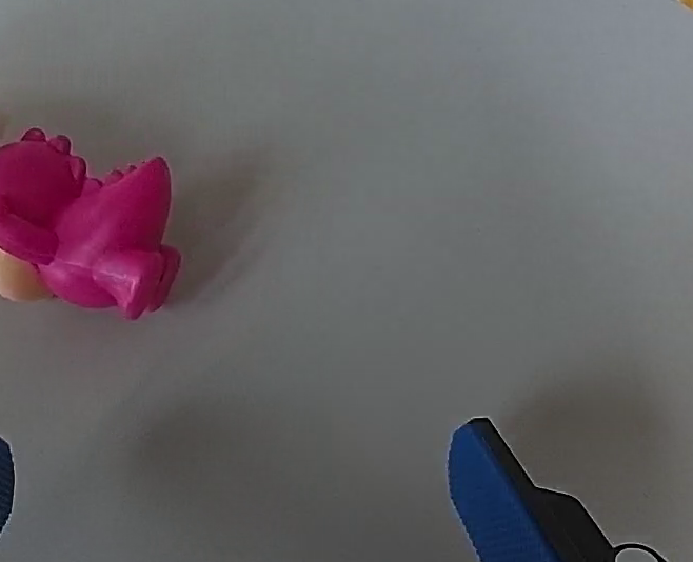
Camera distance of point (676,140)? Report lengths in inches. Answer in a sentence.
Seen from the camera, point (676,140) lies at a depth of 8.1 inches.
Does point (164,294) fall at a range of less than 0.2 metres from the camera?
yes
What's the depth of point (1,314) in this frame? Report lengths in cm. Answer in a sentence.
The depth of point (1,314) is 15.7 centimetres.
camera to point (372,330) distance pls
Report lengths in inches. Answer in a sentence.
Point (372,330) lies at roughly 6.2 inches from the camera.
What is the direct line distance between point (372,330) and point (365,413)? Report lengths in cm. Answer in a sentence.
As the crow flies, point (372,330) to point (365,413) is 2.2 centimetres.
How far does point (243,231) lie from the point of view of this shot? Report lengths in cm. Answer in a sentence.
Seen from the camera, point (243,231) lies at a depth of 17.6 centimetres.
